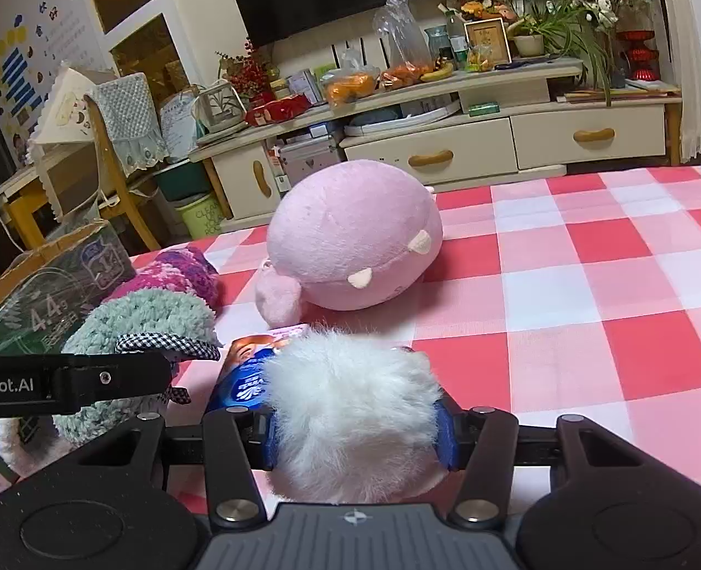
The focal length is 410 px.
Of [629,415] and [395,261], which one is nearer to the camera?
[629,415]

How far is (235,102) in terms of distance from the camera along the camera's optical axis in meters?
1.414

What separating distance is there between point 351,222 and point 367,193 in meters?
0.021

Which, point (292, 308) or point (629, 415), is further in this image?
point (292, 308)

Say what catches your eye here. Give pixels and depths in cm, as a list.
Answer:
- white fluffy pompom (354, 412): 10.5 cm

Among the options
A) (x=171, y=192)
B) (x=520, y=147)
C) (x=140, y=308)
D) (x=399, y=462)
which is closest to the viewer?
(x=399, y=462)

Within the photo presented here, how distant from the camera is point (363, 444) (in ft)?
0.338

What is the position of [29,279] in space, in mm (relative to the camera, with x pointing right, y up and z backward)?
(-236, 6, -233)

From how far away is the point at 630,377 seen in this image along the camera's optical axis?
159mm

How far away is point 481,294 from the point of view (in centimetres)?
24.7

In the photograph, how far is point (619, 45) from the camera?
964 mm

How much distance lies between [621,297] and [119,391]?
0.254 m

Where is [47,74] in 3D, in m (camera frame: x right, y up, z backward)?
(-1.863, 1.301, -1.735)

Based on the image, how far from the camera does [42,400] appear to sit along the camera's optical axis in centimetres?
10.6

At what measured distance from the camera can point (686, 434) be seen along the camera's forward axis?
0.123 metres

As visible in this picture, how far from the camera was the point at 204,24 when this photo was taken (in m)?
1.392

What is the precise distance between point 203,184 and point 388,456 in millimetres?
1642

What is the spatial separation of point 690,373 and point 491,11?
1.402 m
